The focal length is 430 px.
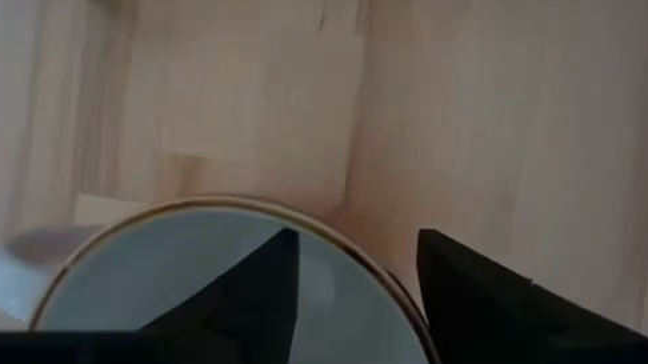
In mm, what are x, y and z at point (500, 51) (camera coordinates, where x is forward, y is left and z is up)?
(192, -79, 59)

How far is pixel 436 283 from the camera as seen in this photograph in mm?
91

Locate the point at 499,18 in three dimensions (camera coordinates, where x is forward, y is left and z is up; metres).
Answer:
(0.192, -0.079, 0.074)

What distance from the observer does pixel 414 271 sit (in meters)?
0.198

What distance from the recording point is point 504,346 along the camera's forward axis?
66mm

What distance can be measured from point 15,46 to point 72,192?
8.0cm

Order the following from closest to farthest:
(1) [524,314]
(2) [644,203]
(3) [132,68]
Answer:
(1) [524,314]
(2) [644,203]
(3) [132,68]

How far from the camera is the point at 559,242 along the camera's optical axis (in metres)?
0.192

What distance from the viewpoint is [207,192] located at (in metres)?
0.206

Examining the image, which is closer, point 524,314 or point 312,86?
point 524,314

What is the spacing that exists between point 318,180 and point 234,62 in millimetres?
69

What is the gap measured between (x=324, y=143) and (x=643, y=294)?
15.7 cm

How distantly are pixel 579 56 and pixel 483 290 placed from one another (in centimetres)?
16.3

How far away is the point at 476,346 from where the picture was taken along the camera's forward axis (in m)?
0.075

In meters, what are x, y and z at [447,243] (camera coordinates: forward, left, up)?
(0.093, -0.027, -0.013)

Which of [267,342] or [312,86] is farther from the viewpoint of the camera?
[312,86]

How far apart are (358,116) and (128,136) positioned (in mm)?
112

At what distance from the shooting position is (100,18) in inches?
8.28

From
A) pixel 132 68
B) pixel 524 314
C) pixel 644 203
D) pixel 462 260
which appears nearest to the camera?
pixel 524 314

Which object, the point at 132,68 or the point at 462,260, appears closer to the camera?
the point at 462,260

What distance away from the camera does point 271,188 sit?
204 mm

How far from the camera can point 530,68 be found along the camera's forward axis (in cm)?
19.1

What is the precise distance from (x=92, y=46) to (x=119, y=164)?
6.0 centimetres
